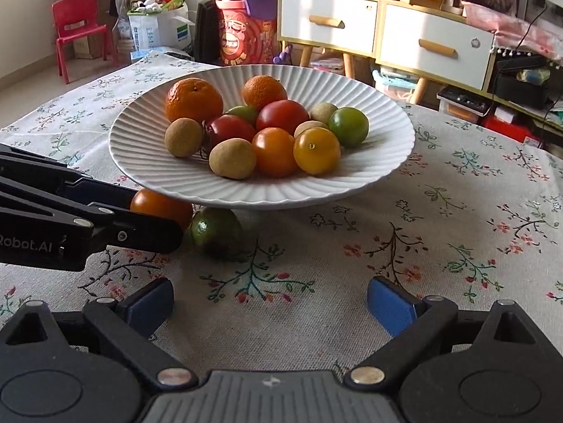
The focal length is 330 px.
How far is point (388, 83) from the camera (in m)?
1.028
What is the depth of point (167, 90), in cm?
25.8
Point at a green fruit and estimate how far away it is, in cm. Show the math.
Location: (349, 125)
Edges: (337, 109), (362, 141)
Apparent size = √((362 - 337)² + (141 - 109)²) = 41 px
Actual size ≈ 2.7 cm
Depth = focal length × actual size / apparent size = 330 × 2.7 / 41 = 21.7 cm
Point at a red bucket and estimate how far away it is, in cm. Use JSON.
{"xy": [247, 38], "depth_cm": 124.2}
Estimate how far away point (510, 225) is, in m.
0.183
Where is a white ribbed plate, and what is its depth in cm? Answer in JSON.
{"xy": [137, 148], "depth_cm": 19.6}
